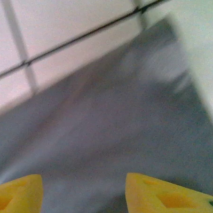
The side-to-side move that centers the gripper on the flat grey cloth at (94,127) is 0.009 m to the right.
Moving straight along its axis, the tool tip reaches the level of the flat grey cloth at (94,127) after 0.062 m.
